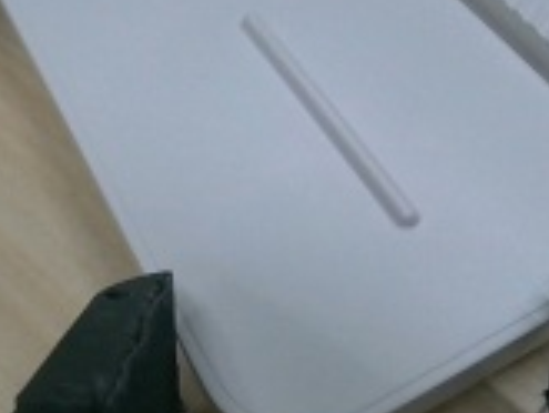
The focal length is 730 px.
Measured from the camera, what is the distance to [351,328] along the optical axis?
0.093 metres

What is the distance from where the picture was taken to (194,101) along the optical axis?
126mm

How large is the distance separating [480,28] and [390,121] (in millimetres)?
29

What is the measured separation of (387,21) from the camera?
13.5cm

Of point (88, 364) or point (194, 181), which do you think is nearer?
point (88, 364)

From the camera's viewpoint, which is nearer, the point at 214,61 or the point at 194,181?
the point at 194,181

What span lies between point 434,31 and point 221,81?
3.9 centimetres

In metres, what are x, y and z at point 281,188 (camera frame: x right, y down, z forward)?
(0.001, -0.003, 0.108)

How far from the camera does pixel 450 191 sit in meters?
0.104

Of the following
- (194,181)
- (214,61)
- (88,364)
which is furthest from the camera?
(214,61)

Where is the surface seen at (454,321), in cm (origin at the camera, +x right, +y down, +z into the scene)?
(2.4, 1.5, 9.3)

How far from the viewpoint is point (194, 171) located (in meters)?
0.114

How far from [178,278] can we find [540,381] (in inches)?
2.31

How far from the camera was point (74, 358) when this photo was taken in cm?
7.0

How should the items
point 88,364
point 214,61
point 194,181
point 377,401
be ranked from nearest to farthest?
point 88,364 → point 377,401 → point 194,181 → point 214,61

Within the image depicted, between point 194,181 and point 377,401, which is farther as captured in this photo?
point 194,181

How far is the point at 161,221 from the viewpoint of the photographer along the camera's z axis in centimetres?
10.8

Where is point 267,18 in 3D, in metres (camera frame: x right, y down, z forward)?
(-0.001, -0.035, 0.140)

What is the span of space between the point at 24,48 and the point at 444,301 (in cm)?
11.0

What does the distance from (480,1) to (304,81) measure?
0.037m

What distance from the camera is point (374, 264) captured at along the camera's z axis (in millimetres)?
98

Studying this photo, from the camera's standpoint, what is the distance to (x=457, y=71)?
0.402ft
